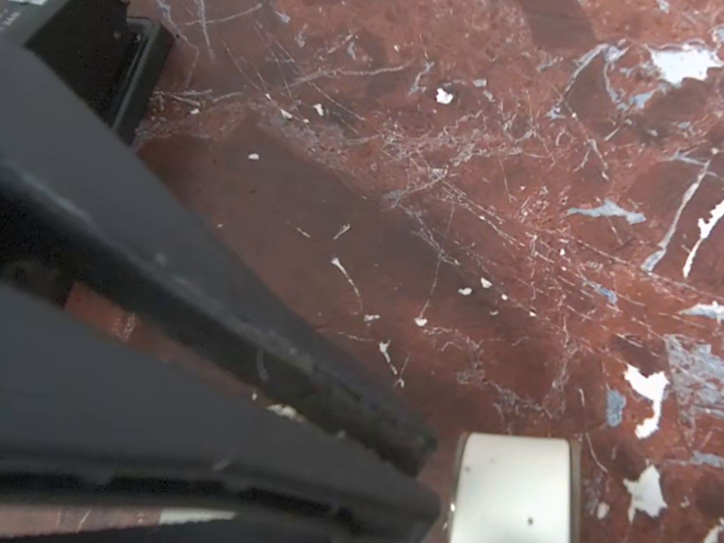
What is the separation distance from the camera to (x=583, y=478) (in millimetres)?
140

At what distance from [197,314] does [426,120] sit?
0.430ft

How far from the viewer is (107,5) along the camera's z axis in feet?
0.712

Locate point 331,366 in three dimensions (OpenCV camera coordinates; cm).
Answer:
(-0.3, 1.3, 8.8)

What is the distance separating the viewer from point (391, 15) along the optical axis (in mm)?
217

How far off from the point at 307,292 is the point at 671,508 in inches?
4.41

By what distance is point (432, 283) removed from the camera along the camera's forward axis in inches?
6.77

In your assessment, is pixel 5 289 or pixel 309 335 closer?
pixel 5 289

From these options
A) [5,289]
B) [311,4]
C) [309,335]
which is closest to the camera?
[5,289]

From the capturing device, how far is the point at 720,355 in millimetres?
140

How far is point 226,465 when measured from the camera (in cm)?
7.1

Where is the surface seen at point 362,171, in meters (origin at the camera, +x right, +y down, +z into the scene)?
(0.002, -0.030, 0.194)

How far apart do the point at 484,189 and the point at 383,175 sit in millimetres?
33

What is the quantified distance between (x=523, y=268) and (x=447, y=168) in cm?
4.0

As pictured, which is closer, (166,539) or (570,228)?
(166,539)

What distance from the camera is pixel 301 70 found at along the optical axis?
218mm

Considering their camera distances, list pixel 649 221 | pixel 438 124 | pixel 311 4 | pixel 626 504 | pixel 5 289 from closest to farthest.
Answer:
pixel 5 289 → pixel 626 504 → pixel 649 221 → pixel 438 124 → pixel 311 4

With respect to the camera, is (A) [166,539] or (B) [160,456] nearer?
(B) [160,456]

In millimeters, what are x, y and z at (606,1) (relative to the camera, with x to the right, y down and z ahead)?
(84, -87, 193)

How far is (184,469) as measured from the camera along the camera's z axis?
68 mm

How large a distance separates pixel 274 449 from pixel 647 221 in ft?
0.422

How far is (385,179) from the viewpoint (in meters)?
0.190

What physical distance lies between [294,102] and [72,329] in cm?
15.8
